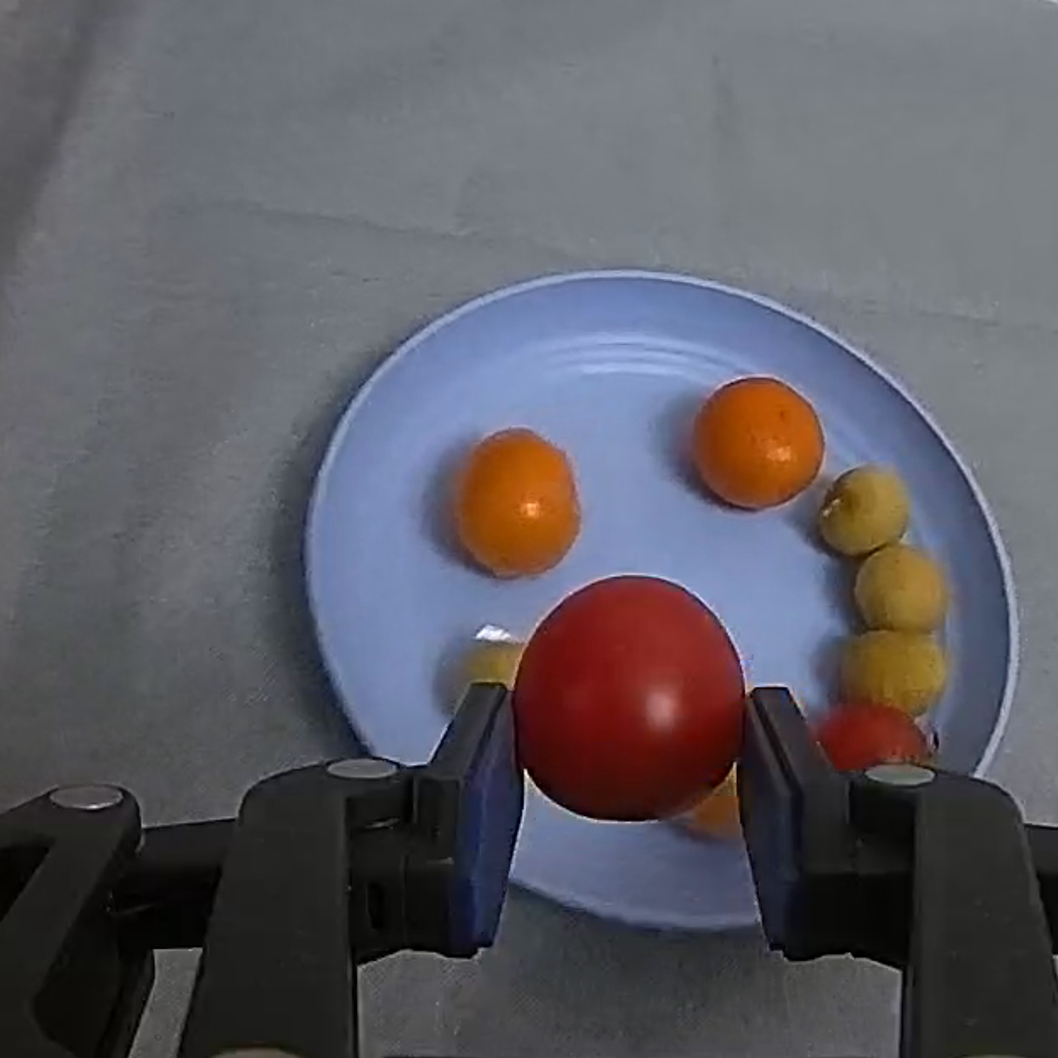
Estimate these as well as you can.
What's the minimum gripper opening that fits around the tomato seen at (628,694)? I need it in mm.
The width of the tomato seen at (628,694) is 26 millimetres.
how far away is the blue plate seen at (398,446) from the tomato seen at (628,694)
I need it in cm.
Straight-line distance, the tomato seen at (628,694) to the blue plate seen at (398,446): 21.7 centimetres.
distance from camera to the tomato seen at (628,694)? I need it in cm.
Seen from the camera, the tomato seen at (628,694) lies at a depth of 13.7 centimetres.
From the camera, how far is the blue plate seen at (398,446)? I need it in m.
In camera coordinates, the blue plate seen at (398,446) has a depth of 0.342 metres.
